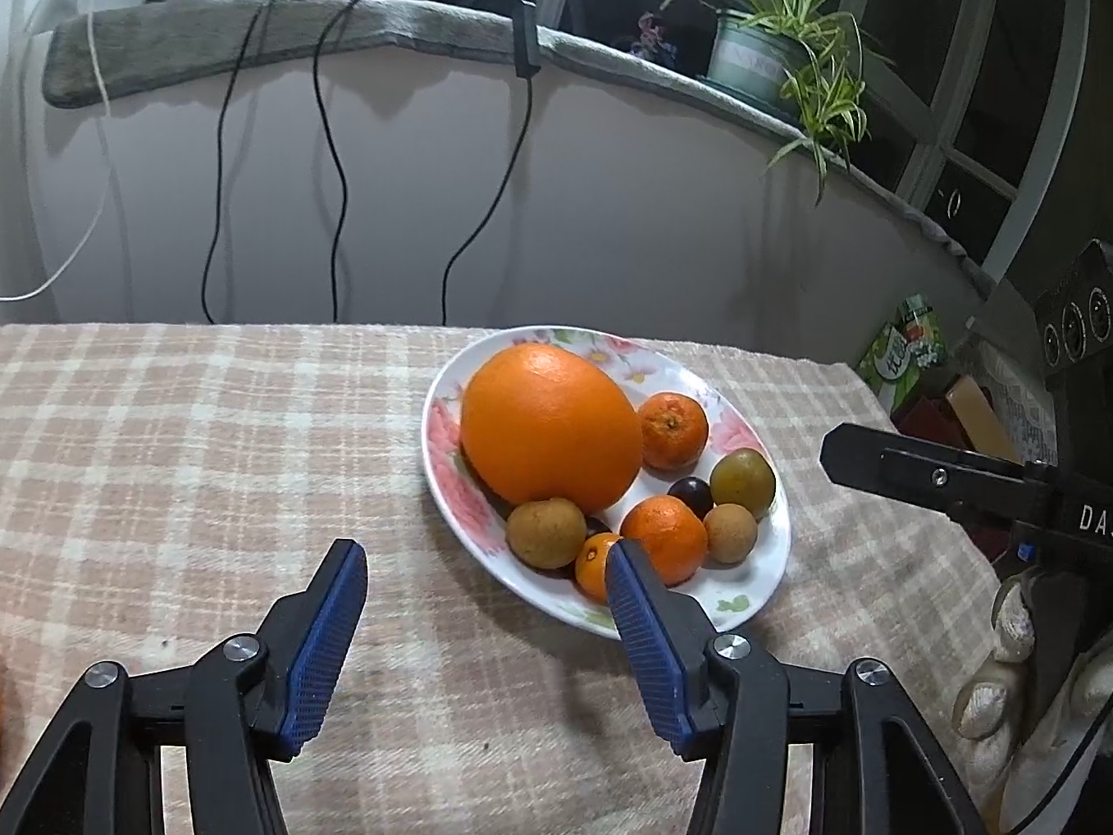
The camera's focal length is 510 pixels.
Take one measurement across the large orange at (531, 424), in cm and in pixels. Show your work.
True span ≈ 7.0 cm
Opposite edges: (461, 415), (641, 438)
Span in the image = √((641 − 461)² + (438 − 415)²) = 181 px
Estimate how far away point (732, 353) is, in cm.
37.9
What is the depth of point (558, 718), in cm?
15.4
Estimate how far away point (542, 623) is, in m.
0.182
